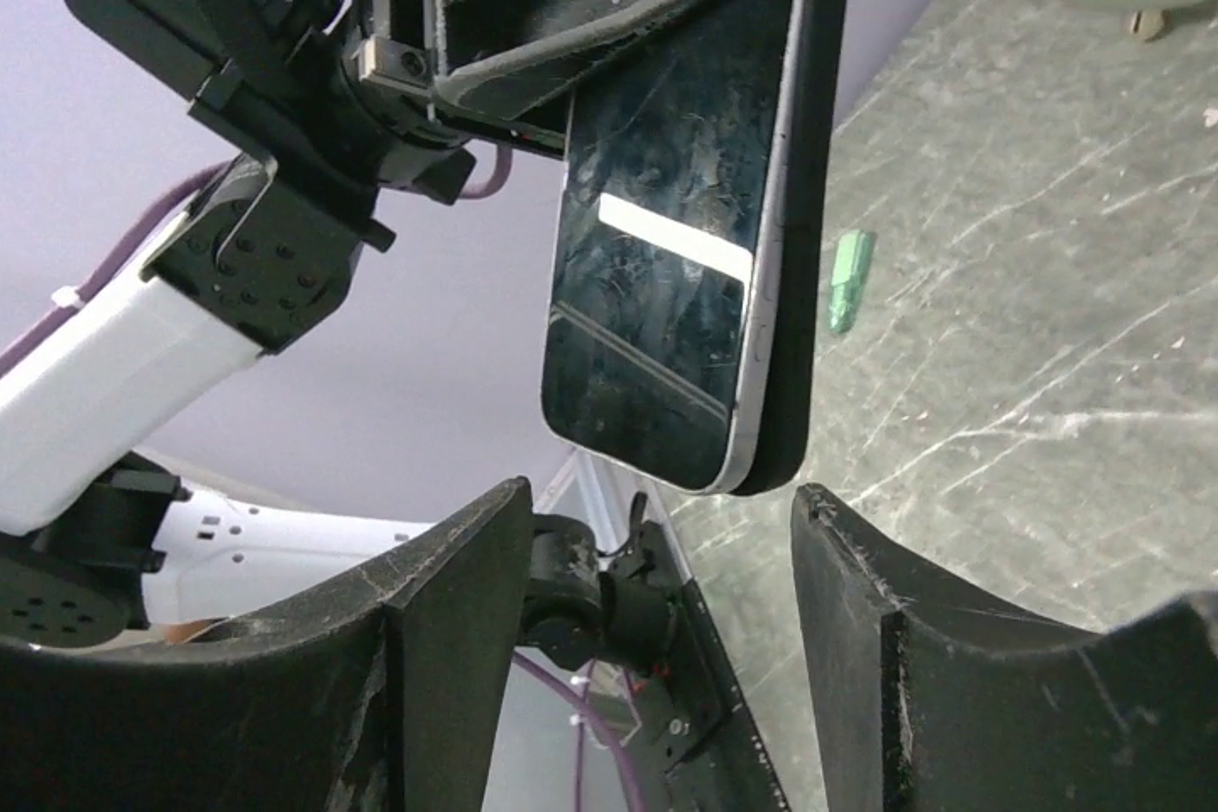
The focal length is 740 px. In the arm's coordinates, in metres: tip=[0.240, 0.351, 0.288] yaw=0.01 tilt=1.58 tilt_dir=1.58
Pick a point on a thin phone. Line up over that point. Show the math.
Thin phone: at (680, 122)
Where the gripper would land: (1200, 750)
Offset right in the picture ≈ 0.038 m (measured in the arm's xy plane; from this camera angle, the point appears left of the landing spot)
Offset up in the picture ≈ 0.062 m
Picture right, in the arm's axes = (cos(yaw), sin(yaw)) = (cos(0.01), sin(0.01)) = (1.000, 0.010)
Picture up, in the arm's axes = (-sin(yaw), cos(yaw)) = (-0.010, 1.000)
Move = offset right × picture right + offset up × picture up = 0.038 × (1.000, 0.010) + 0.062 × (-0.010, 1.000) = (0.037, 0.062) m
Target = tip + move = (0.240, 0.351) + (0.037, 0.062) = (0.277, 0.413) m
Length of the move = √(0.037² + 0.062²) = 0.072 m
Lined up to begin with (within 0.02 m)? 0.072 ≥ 0.02, so no
